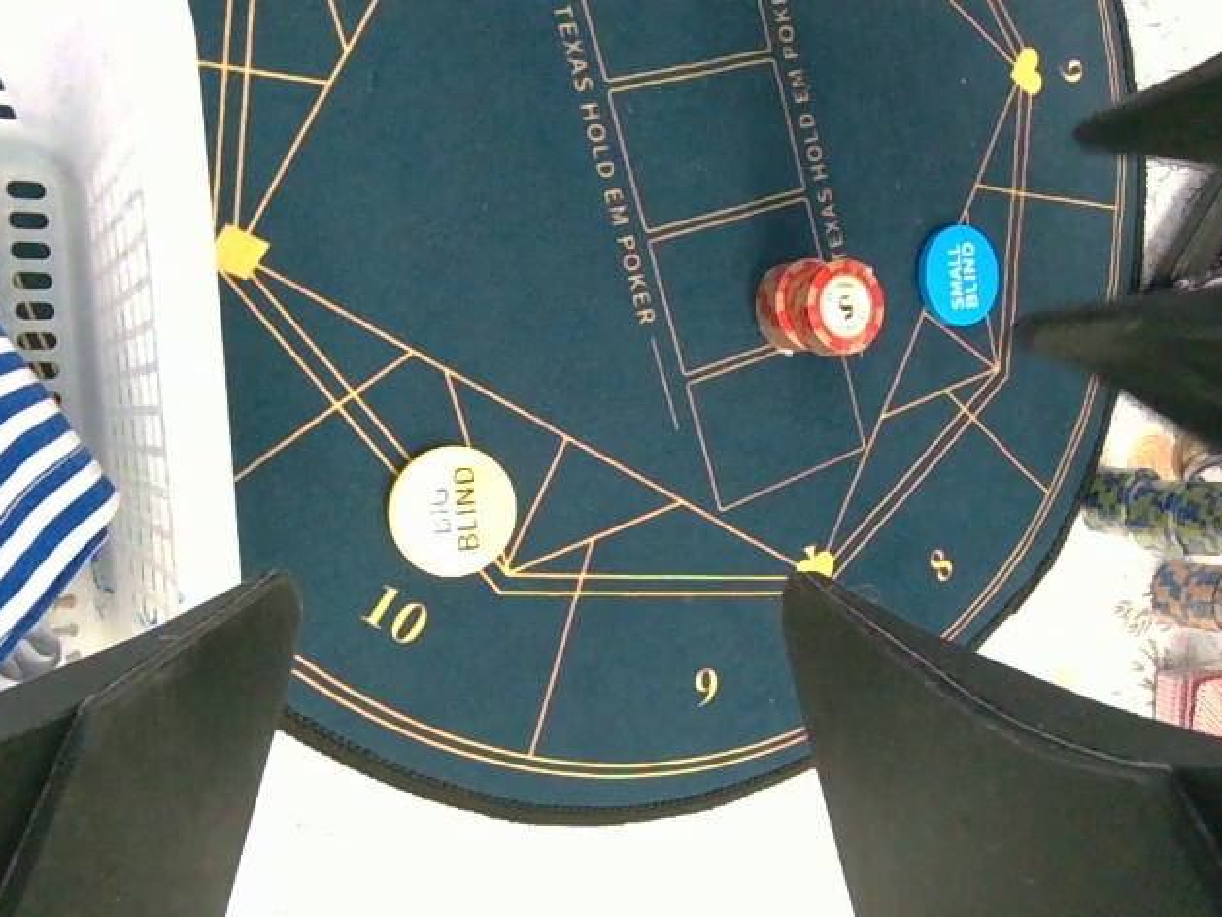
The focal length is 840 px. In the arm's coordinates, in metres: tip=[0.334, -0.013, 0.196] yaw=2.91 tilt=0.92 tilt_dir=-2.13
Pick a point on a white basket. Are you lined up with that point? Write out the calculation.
White basket: at (16, 105)
Spot straight below the gripper: (362, 517)
Gap right in the picture: about -0.107 m
Gap up in the picture: about 0.126 m
Picture right, in the arm's axes = (cos(yaw), sin(yaw)) = (cos(2.91), sin(2.91)) = (-0.973, 0.230)
Picture up, in the arm's axes = (-sin(yaw), cos(yaw)) = (-0.230, -0.973)
Move = gap right * picture right + gap up * picture up = -0.107 * (-0.973, 0.230) + 0.126 * (-0.230, -0.973) = (0.075, -0.147) m
New position = tip + move = (0.334, -0.013) + (0.075, -0.147) = (0.409, -0.160) m
Distance to move = sqrt(0.075^2 + (-0.147)^2) = 0.165 m
Lined up (within 0.02 m)? 0.165 >= 0.02, so no
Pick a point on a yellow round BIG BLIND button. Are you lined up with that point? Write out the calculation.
Yellow round BIG BLIND button: at (451, 509)
Spot straight below the gripper: (362, 517)
Gap right in the picture: about 0.033 m
Gap up in the picture: about 0.002 m
Picture right, in the arm's axes = (cos(yaw), sin(yaw)) = (cos(2.91), sin(2.91)) = (-0.973, 0.230)
Picture up, in the arm's axes = (-sin(yaw), cos(yaw)) = (-0.230, -0.973)
Move = gap right * picture right + gap up * picture up = 0.033 * (-0.973, 0.230) + 0.002 * (-0.230, -0.973) = (-0.033, 0.006) m
New position = tip + move = (0.334, -0.013) + (-0.033, 0.006) = (0.301, -0.007) m
Distance to move = sqrt((-0.033)^2 + 0.006^2) = 0.034 m
Lined up (within 0.02 m)? 0.034 >= 0.02, so no
